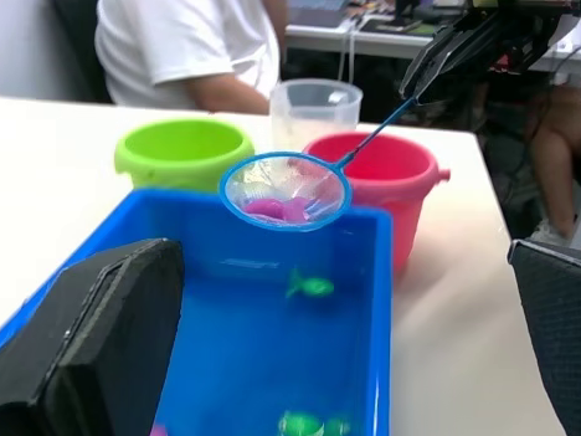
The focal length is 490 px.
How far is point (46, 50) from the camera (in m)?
0.889
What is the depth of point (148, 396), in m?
0.075
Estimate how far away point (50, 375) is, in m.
0.055
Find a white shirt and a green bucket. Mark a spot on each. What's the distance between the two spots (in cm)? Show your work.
White shirt: pixel (166, 30), depth: about 83.3 cm
Green bucket: pixel (180, 153), depth: about 44.1 cm
Offset in the image plane: about 34.2 cm
Depth offset = 83.3 - 44.1 = 39.2 cm
Total distance = sqrt(offset in the image plane^2 + depth offset^2) = sqrt(34.2^2 + 39.2^2) = 52.0 cm
